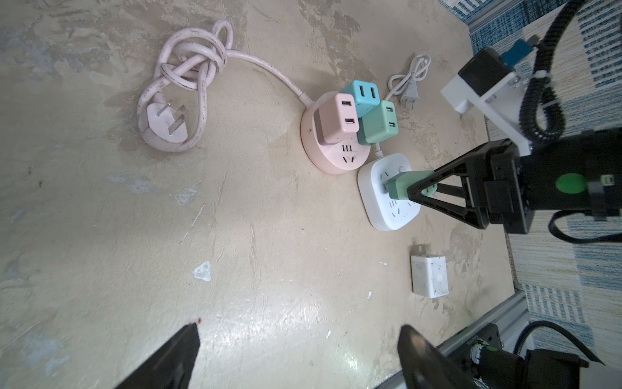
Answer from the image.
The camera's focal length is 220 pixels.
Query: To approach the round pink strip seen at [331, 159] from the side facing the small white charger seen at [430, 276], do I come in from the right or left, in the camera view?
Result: Right.
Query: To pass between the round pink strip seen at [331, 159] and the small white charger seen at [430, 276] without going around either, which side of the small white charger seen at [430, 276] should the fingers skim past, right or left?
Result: Left.
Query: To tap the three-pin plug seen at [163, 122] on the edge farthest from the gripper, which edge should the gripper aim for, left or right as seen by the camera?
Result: Left.
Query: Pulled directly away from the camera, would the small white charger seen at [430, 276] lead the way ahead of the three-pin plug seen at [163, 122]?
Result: Yes.
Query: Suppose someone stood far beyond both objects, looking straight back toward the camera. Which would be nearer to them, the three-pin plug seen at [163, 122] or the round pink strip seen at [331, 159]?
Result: The round pink strip.
